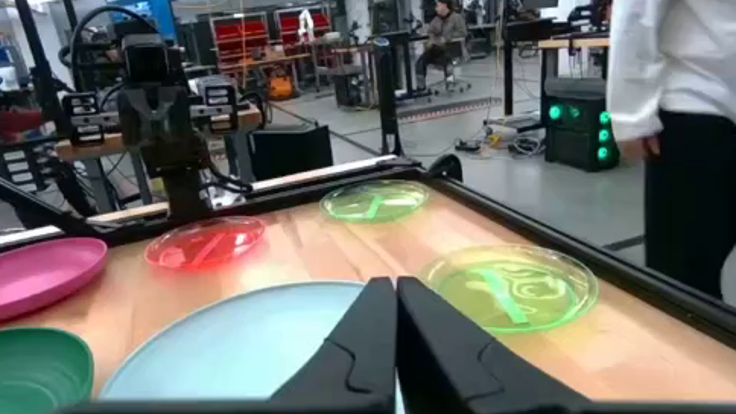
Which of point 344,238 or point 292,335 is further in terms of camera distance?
point 344,238

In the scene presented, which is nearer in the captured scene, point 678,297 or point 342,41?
point 678,297

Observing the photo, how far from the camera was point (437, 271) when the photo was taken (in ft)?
1.630

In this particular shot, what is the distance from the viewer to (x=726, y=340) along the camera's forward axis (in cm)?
35.6

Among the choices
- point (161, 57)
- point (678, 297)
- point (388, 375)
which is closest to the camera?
point (388, 375)

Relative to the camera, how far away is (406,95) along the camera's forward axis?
515.6cm

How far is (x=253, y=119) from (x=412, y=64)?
478.5 centimetres

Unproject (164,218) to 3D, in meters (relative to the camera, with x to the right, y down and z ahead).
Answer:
(-0.304, 0.017, 0.724)

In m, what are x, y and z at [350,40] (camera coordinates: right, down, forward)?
(-0.183, -1.657, 5.009)

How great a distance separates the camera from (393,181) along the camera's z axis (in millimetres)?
792

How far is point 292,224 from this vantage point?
680 millimetres

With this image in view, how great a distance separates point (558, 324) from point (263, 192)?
1.730 ft

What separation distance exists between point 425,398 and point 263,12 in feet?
16.923

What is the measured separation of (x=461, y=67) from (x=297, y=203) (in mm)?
5038

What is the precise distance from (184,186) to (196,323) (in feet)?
1.059

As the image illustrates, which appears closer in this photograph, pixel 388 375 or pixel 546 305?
pixel 388 375

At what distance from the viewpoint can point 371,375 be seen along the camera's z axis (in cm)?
6.4

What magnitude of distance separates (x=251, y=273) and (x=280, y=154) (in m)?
2.140

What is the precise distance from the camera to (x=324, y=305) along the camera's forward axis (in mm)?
448

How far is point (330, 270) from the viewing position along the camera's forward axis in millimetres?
531

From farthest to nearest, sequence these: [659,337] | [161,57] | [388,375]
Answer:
[161,57]
[659,337]
[388,375]

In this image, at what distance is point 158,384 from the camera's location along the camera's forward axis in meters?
0.360

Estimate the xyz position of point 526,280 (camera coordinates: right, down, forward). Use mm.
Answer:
(146, 68, 462)
